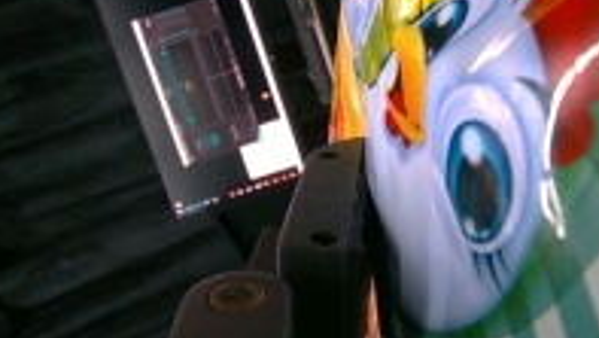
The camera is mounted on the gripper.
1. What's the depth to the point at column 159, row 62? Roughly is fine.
2.0 meters
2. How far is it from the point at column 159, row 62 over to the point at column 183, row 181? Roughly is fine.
0.3 meters
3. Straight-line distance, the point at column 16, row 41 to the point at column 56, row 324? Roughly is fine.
1.0 meters
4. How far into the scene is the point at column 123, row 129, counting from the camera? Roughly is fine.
2.6 meters
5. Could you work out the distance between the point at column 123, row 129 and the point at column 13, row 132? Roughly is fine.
0.4 meters
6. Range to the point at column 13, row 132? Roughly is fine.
2.6 meters
